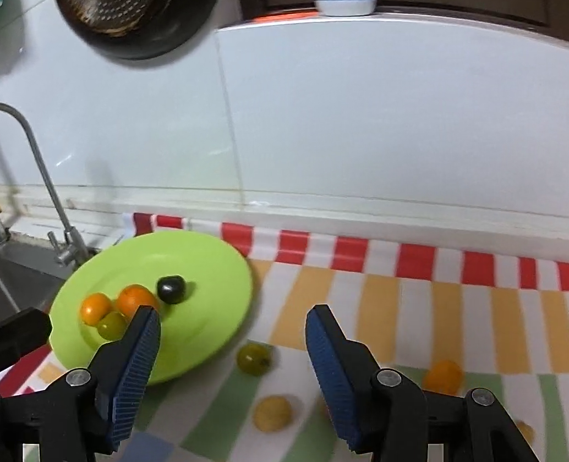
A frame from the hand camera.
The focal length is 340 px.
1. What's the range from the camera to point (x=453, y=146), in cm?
The depth is 29.9 cm.
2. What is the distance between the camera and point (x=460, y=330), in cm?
Estimated at 27.5 cm.
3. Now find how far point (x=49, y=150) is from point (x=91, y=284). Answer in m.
It's about 0.266 m.
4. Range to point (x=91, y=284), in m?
Depth: 0.338 m.
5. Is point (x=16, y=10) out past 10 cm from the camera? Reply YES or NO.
YES
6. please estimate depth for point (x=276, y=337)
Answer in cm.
Estimated at 29.1 cm.
